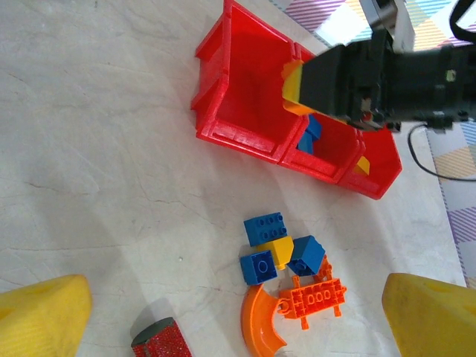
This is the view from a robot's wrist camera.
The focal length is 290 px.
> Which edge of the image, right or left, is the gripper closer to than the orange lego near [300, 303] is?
Left
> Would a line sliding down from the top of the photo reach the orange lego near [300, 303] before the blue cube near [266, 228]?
No
